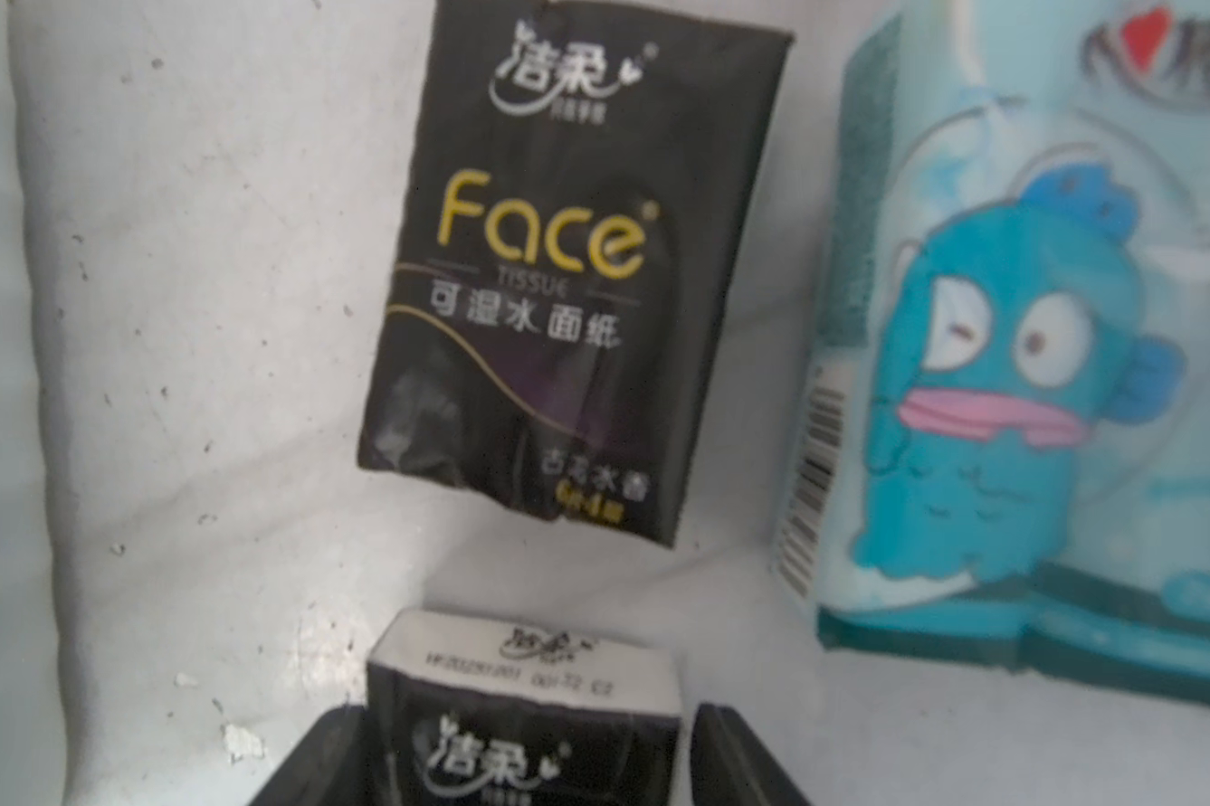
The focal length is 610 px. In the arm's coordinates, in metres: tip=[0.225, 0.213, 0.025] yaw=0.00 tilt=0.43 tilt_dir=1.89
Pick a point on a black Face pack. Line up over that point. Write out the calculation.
Black Face pack: at (522, 791)
Where the gripper would land: (537, 741)
Gap right in the picture ≈ 0.000 m
Gap up in the picture ≈ 0.000 m
Picture right, in the arm's axes = (cos(yaw), sin(yaw)) = (cos(0.00), sin(0.00)) = (1.000, 0.000)
Picture up, in the arm's axes = (-sin(yaw), cos(yaw)) = (0.000, 1.000)
Move = gap right × picture right + gap up × picture up = 0.000 × (1.000, 0.000) + 0.000 × (0.000, 1.000) = (0.000, 0.000) m
New position = tip + move = (0.225, 0.213) + (0.000, 0.000) = (0.225, 0.213) m
Length of the move = √(0.000² + 0.000²) = 0.000 m
Lined up to begin with (within 0.02 m)? 0.000 < 0.02, so yes
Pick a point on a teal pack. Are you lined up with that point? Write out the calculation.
Teal pack: at (1076, 341)
Where the gripper would land: (537, 741)
Gap right in the picture ≈ 0.060 m
Gap up in the picture ≈ 0.058 m
Picture right, in the arm's axes = (cos(yaw), sin(yaw)) = (cos(0.00), sin(0.00)) = (1.000, 0.000)
Picture up, in the arm's axes = (-sin(yaw), cos(yaw)) = (0.000, 1.000)
Move = gap right × picture right + gap up × picture up = 0.060 × (1.000, 0.000) + 0.058 × (0.000, 1.000) = (0.060, 0.058) m
New position = tip + move = (0.225, 0.213) + (0.060, 0.058) = (0.285, 0.271) m
Length of the move = √(0.060² + 0.058²) = 0.083 m
Lined up (within 0.02 m)? 0.083 ≥ 0.02, so no
